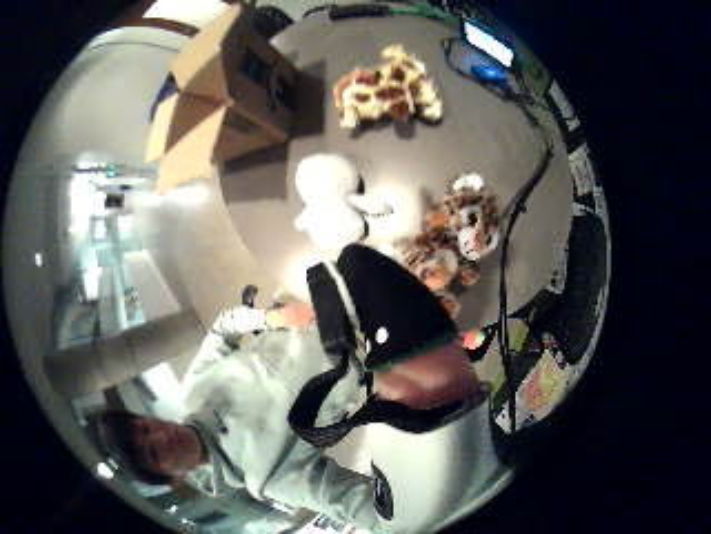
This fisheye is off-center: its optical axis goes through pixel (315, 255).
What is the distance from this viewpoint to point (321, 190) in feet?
0.678

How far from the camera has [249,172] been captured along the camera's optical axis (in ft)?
1.029

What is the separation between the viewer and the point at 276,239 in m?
0.313

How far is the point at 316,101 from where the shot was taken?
0.230 metres

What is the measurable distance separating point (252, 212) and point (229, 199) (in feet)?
0.261

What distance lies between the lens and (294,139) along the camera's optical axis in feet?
0.871

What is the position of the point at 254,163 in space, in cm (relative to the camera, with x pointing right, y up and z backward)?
(-12.1, 18.3, -30.7)

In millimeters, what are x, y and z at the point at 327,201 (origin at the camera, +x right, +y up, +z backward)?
(15, 68, -210)

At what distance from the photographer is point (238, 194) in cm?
33.7

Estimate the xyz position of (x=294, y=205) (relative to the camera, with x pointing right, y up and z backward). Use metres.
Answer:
(-0.036, 0.084, -0.285)

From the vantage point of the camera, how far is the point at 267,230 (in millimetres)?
318

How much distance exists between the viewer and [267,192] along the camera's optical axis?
0.993 feet

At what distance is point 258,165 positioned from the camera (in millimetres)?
303
